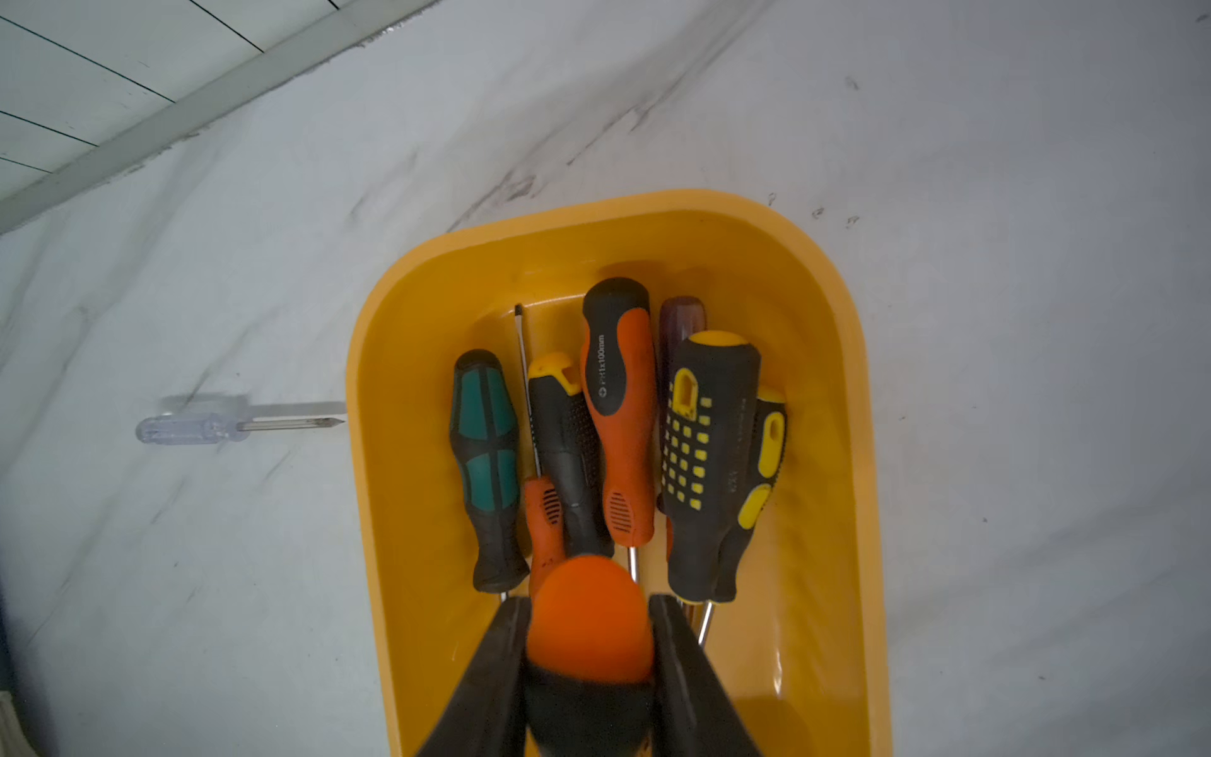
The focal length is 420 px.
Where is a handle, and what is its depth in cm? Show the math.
Pixel: (481, 414)
Endpoints: (461, 475), (516, 466)
Span in pixels = √((516 - 461)² + (475 - 466)²) = 56 px
True span ≈ 2.3 cm
Distance = focal length · true span / span in pixels = 420 · 2.3 / 56 = 17.2 cm
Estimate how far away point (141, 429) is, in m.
0.254
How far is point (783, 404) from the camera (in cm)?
15.3
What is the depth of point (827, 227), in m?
0.167
